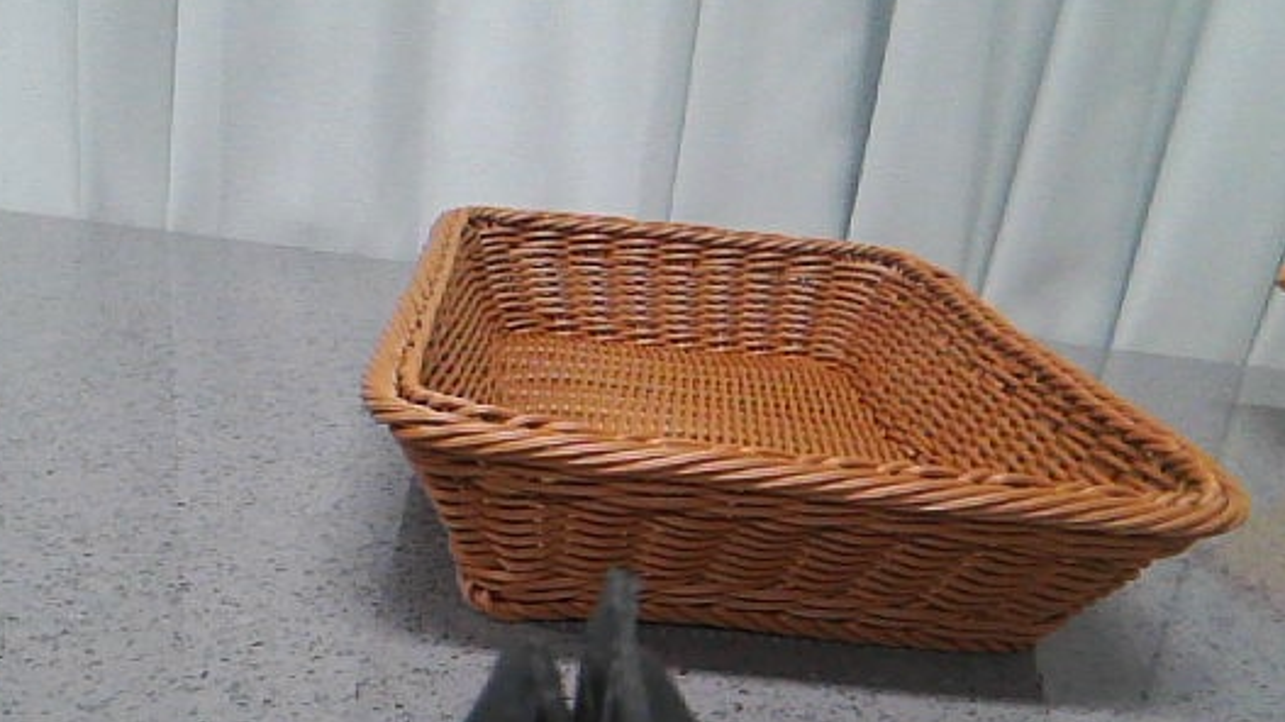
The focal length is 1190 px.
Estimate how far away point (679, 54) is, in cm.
72.8
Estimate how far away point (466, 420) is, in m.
0.294
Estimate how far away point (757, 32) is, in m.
0.726
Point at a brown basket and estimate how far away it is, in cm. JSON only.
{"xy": [783, 430], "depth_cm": 50.3}
